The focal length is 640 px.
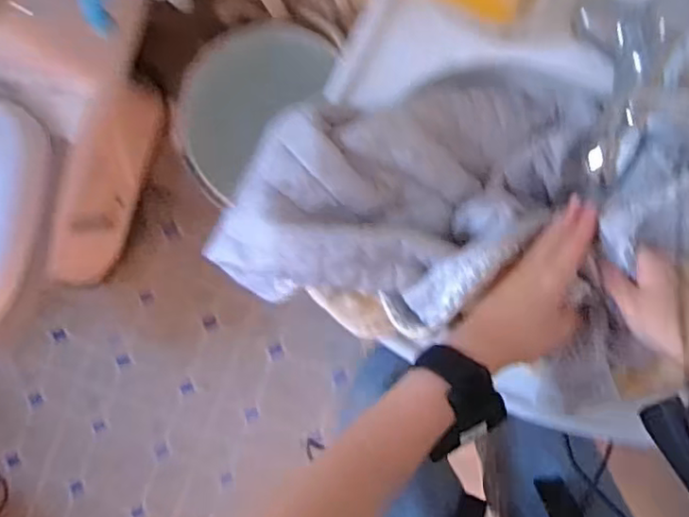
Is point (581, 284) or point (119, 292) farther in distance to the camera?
point (119, 292)

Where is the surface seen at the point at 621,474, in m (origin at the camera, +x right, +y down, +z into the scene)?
(0.368, 0.288, 0.803)

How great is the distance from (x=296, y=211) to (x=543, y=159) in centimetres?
22.7

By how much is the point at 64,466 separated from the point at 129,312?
1.217ft

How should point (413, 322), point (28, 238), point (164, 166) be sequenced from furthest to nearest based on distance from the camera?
point (164, 166) → point (28, 238) → point (413, 322)

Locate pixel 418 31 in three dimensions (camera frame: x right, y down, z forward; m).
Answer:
(0.068, -0.203, 0.573)

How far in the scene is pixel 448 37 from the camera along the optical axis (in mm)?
575

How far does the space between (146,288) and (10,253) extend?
0.462 metres

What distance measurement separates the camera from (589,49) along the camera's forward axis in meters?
0.537

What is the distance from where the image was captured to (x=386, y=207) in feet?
1.804

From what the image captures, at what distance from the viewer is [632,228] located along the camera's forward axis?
479 mm

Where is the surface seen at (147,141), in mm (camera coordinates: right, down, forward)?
(-395, -240, 1383)

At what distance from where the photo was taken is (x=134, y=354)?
4.796 feet

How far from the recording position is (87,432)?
1469 mm

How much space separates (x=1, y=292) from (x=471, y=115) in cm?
78.0

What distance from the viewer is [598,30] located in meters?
0.525

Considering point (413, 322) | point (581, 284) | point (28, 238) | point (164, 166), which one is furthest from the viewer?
point (164, 166)

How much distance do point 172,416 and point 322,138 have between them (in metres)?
1.073

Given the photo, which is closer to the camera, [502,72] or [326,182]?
[326,182]

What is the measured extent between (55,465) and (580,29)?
142.6 cm

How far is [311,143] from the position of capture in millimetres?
519

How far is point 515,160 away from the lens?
0.561 m
